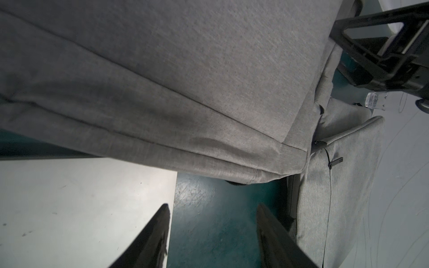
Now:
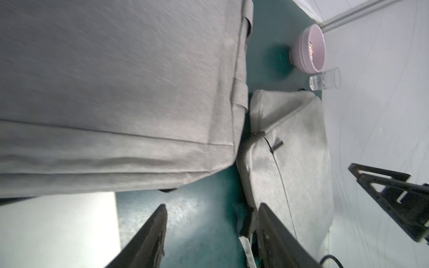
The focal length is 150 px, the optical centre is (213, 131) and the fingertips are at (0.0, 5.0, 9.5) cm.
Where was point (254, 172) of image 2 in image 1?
[308, 183]
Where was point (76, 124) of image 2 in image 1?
[185, 90]
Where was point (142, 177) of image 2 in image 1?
[228, 167]
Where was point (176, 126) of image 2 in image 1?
[267, 117]
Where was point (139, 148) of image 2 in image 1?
[228, 133]
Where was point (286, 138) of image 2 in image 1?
[345, 155]
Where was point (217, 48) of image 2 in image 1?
[327, 33]
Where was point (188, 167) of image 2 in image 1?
[266, 166]
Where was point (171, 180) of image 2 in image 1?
[250, 176]
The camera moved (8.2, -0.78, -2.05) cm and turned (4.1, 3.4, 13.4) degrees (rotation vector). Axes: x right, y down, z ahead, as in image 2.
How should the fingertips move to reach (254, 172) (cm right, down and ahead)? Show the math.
In image 1: (308, 183)
Lens distortion: small
With the camera's turn undone = (308, 183) rotated by (-4.1, -3.4, -13.4) degrees = (308, 171)
Parallax in x = 308 - 254 = 54 px
Pixels from centre = 308 - 213 = 95 px
Depth = (focal length × move right - pixels from centre × move ahead) / parallax = (150 × 8.2 - 95 × (-2.05)) / 54 = (1230 - (-194.75)) / 54 = 1424.75 / 54 = 26.4 cm
Right of the camera ≈ 7.3 cm
Down from the camera ≈ 6.8 cm
Offset = (right, down, depth) - fingertips = (7.3, 6.8, 26.4) - (0.0, 5.0, 9.5) = (7.3, 1.8, 16.9) cm
Between the fingers? no
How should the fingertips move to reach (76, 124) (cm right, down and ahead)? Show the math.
In image 1: (185, 90)
Lens distortion: small
With the camera's turn undone = (185, 90) rotated by (-4.1, -3.4, -13.4) degrees = (169, 109)
Parallax in x = 169 - 76 = 93 px
Pixels from centre = 169 - 213 = -44 px
Depth = (focal length × move right - pixels from centre × move ahead) / parallax = (150 × 8.2 - (-44) × (-2.05)) / 93 = (1230 - 90.2) / 93 = 1139.8 / 93 = 12.3 cm
Right of the camera = (x - centre x) × depth / focal length = (76 - 213) × 12.3 / 150 = -11.2 cm
Down from the camera = (y - centre y) × depth / focal length = (124 - 131) × 12.3 / 150 = -0.6 cm
Offset = (right, down, depth) - fingertips = (-11.2, -0.6, 12.3) - (0.0, 5.0, 9.5) = (-11.2, -5.6, 2.8) cm
Between the fingers? no
